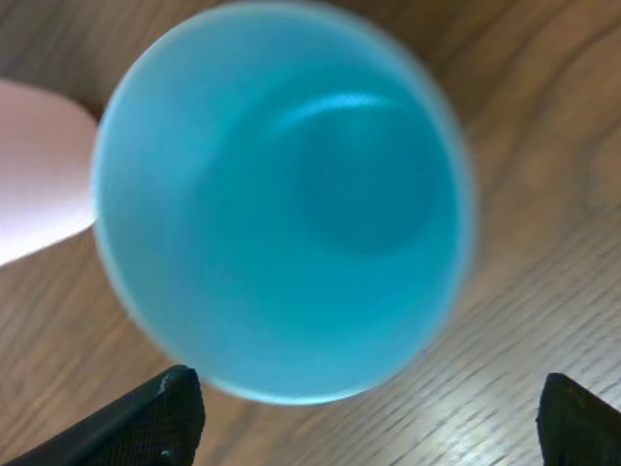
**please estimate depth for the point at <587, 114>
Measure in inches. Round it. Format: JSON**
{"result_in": 6}

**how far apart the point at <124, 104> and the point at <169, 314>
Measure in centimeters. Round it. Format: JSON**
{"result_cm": 5}

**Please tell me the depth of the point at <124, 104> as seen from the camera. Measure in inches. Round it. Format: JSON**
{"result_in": 4}

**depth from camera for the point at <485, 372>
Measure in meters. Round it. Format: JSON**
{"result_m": 0.17}

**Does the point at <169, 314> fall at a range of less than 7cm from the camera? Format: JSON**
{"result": false}

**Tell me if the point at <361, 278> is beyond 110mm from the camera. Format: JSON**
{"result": true}

